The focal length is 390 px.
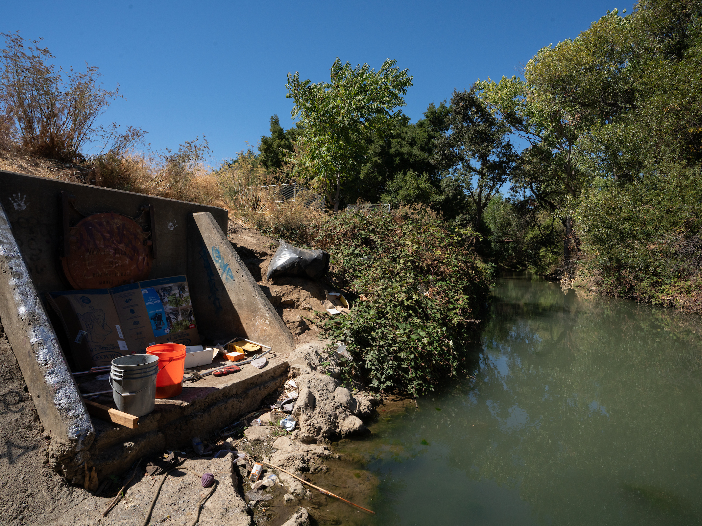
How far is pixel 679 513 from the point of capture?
10.2 ft

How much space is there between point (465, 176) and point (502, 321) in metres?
14.7

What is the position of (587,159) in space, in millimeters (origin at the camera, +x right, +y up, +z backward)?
(9473, 4166, -15749)

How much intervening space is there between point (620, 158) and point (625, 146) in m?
0.43

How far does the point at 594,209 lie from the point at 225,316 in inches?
533

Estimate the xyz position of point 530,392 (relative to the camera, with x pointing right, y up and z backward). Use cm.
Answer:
(256, -184, -559)

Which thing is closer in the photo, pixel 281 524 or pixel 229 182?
pixel 281 524

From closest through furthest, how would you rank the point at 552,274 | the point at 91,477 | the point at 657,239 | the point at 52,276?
the point at 91,477 → the point at 52,276 → the point at 657,239 → the point at 552,274

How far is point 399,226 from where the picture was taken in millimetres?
9160

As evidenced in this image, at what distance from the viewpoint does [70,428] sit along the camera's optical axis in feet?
7.83

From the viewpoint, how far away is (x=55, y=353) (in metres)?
2.62

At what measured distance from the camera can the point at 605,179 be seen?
1463 centimetres

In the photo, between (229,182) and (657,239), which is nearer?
(229,182)

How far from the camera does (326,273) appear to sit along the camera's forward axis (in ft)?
23.3

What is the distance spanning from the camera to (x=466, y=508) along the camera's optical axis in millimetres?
3074

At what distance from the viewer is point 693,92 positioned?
11150mm

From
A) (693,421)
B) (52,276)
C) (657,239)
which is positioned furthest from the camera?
(657,239)

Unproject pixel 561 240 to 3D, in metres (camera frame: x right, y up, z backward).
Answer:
(13.70, 1.48, -25.49)

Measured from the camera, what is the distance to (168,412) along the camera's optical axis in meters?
3.18

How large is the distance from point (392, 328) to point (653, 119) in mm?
12532

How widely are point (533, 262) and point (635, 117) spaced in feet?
49.4

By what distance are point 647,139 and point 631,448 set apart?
12439 mm

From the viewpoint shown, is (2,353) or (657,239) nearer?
(2,353)
